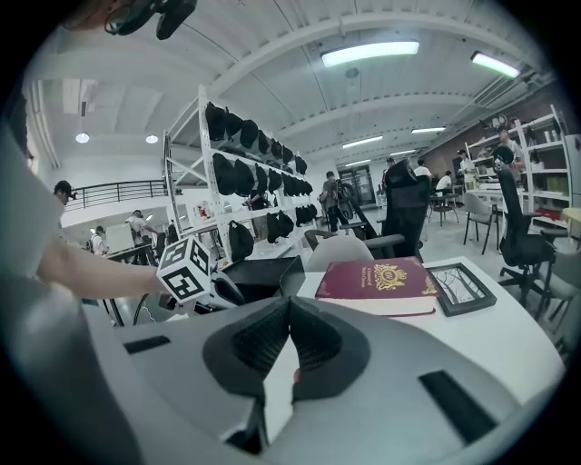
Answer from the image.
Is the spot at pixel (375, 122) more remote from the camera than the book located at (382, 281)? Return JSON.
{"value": true}
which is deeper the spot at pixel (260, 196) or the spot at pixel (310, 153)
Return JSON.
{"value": "spot at pixel (310, 153)"}
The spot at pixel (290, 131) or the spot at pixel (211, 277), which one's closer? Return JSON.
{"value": "spot at pixel (211, 277)"}
